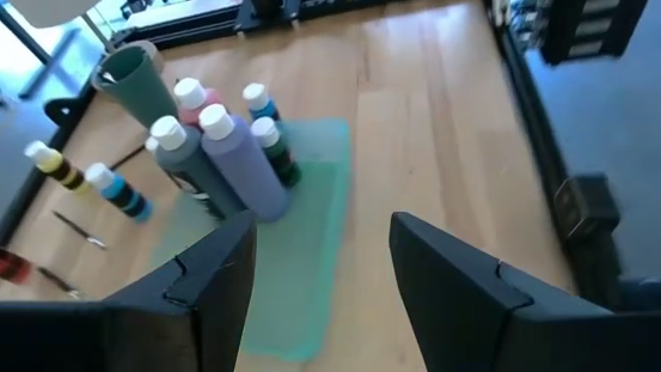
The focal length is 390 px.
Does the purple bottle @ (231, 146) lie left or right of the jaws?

left

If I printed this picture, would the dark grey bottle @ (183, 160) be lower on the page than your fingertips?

no

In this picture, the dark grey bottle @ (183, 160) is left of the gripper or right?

left

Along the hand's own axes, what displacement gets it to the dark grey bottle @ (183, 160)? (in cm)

left by 11.1 / down by 7.3 / forward by 25.6

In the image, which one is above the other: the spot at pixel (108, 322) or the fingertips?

the fingertips

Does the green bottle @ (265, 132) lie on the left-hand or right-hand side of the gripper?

left

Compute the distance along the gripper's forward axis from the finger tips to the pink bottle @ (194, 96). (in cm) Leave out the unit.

29.8

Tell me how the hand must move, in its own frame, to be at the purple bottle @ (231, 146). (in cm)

left by 6.3 / down by 5.6 / forward by 25.0

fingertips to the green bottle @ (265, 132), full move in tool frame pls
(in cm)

left by 3.4 / down by 5.8 / forward by 30.4

